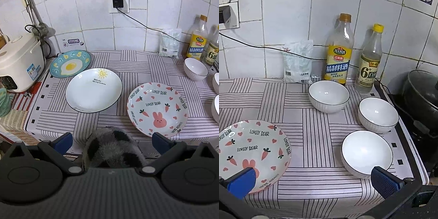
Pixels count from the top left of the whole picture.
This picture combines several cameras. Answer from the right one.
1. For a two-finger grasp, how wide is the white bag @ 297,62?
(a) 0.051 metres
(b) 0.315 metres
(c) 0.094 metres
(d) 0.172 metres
c
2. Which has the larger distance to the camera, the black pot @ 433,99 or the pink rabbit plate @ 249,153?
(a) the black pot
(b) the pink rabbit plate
a
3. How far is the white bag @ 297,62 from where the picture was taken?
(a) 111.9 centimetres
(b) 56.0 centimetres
b
